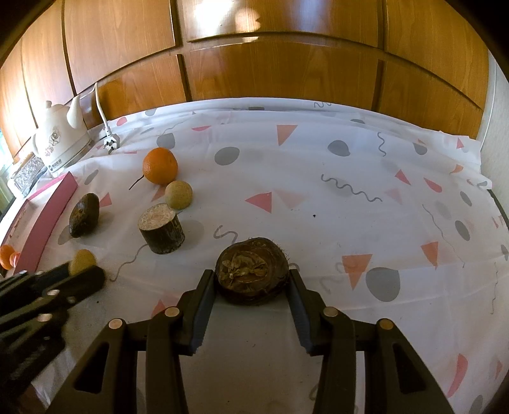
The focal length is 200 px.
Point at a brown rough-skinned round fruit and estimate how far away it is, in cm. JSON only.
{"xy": [251, 269], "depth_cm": 10.6}
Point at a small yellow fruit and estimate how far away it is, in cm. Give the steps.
Position in the image: (179, 191)
Opposite edges: (178, 180), (178, 209)
Apparent size = 209 − 180 = 29 px
True size ≈ 2.5 cm
Distance = focal length × true size ÷ apparent size = 200 × 2.5 ÷ 29 = 17.2 cm
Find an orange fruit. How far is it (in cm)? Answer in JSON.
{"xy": [159, 163], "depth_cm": 17.7}
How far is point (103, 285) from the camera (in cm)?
11.7
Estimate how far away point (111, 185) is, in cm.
20.4
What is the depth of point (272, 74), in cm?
28.7
